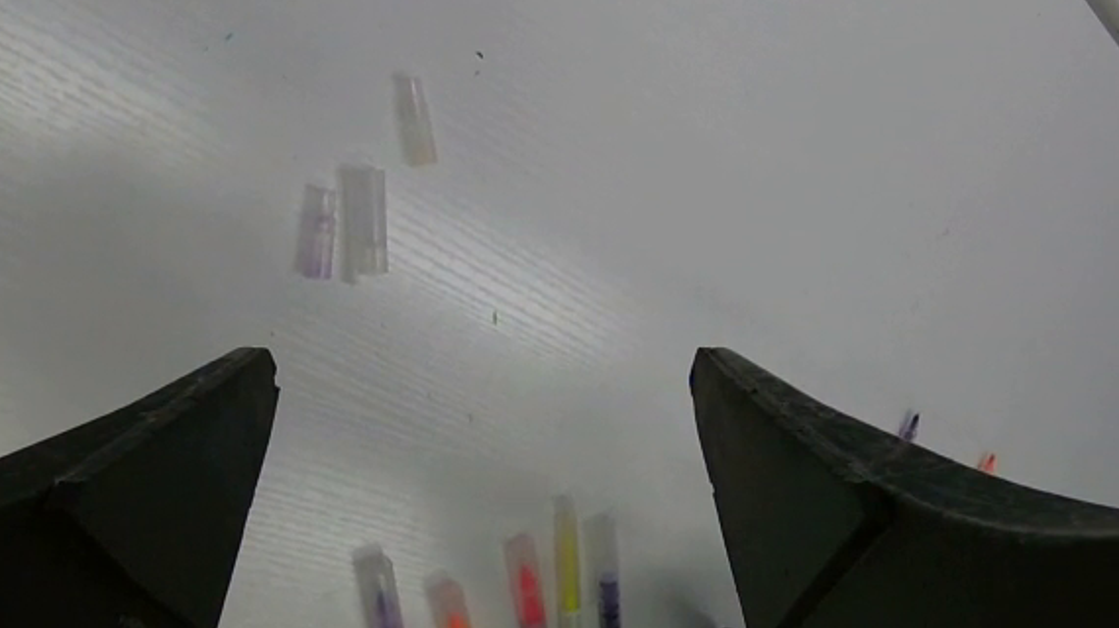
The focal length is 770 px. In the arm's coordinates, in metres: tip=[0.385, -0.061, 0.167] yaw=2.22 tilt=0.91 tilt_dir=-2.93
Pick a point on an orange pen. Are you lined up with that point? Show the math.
Orange pen: at (448, 601)
Going straight down, the gripper lands at: (300, 290)
Gap right in the image ≈ 0.060 m
Gap up in the image ≈ -0.140 m
Image right, in the arm's axes = (cos(yaw), sin(yaw)) = (cos(2.22), sin(2.22)) = (-0.605, 0.797)
Image up, in the arm's axes = (-sin(yaw), cos(yaw)) = (-0.797, -0.605)
Move = gap right * image right + gap up * image up = 0.060 * (-0.605, 0.797) + (-0.140) * (-0.797, -0.605) = (0.075, 0.133) m
New position = tip + move = (0.385, -0.061) + (0.075, 0.133) = (0.460, 0.072) m
Length of the move = sqrt(0.075^2 + 0.133^2) = 0.153 m
Lined up (within 0.02 m)? 0.153 >= 0.02, so no
